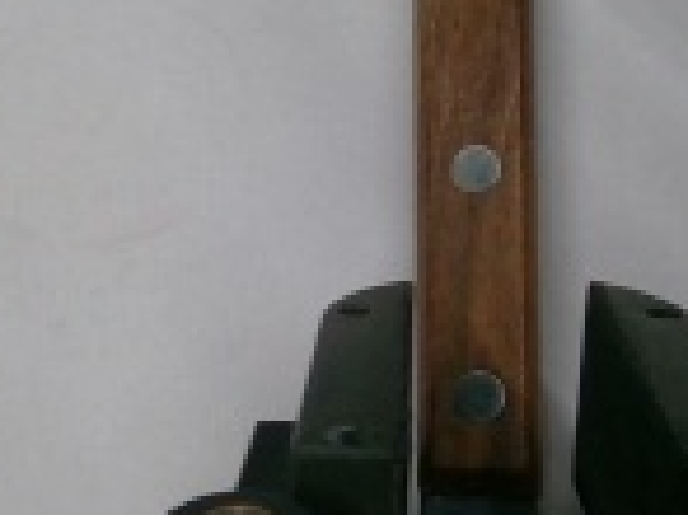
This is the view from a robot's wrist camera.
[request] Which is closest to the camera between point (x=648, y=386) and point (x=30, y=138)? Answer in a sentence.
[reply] Of point (x=30, y=138) and point (x=648, y=386), the one nearer the lens is point (x=648, y=386).
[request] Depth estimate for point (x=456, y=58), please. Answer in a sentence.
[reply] Point (x=456, y=58) sits 120 millimeters from the camera.
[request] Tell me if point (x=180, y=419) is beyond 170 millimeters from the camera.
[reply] no
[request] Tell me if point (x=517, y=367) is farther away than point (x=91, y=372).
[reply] no
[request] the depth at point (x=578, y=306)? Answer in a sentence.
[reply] Point (x=578, y=306) sits 116 millimeters from the camera.
